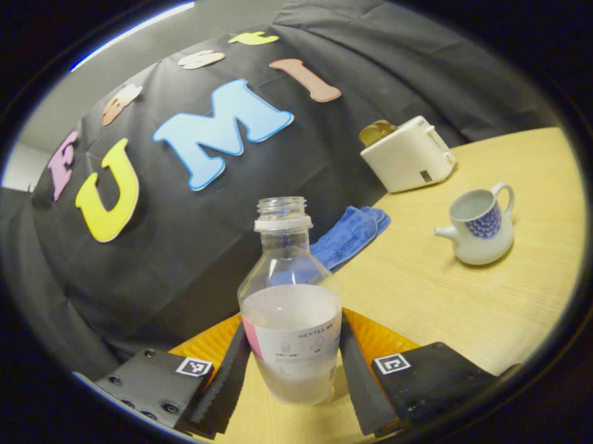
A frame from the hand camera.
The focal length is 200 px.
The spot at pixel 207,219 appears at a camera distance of 0.511 metres.
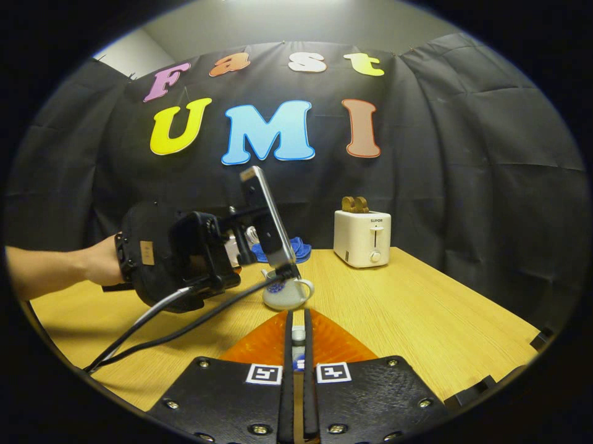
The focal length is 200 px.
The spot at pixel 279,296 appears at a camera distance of 0.302 metres.
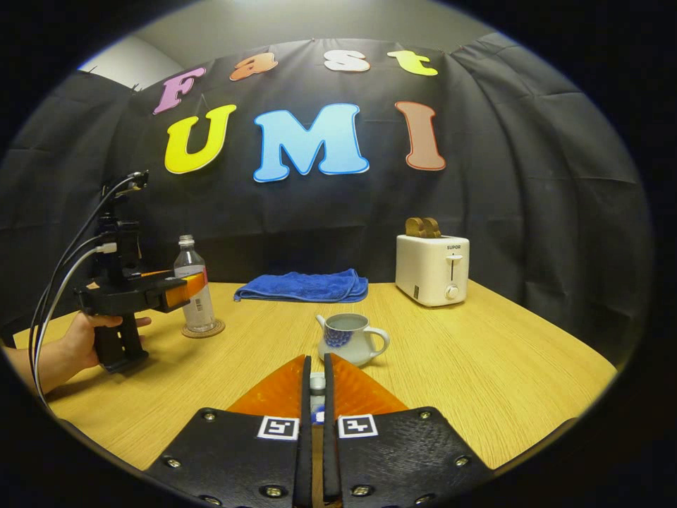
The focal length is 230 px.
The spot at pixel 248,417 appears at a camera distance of 0.057 metres.
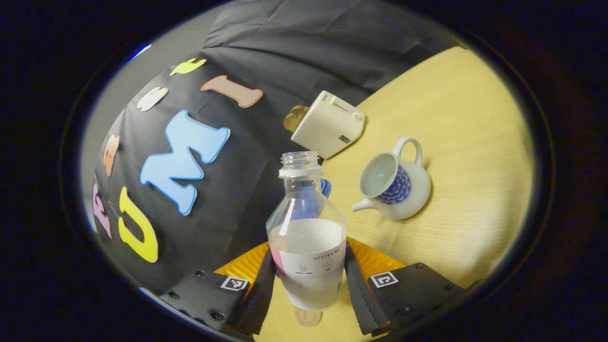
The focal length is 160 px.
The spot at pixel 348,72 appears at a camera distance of 0.473 metres.
